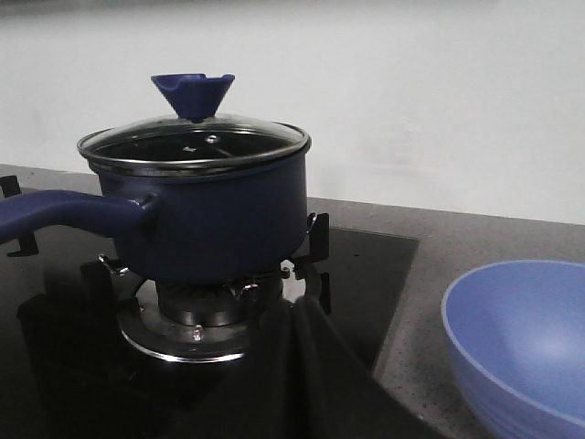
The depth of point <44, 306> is forty-two centimetres.
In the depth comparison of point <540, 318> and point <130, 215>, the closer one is point <130, 215>.
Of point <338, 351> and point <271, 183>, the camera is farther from point <271, 183>.
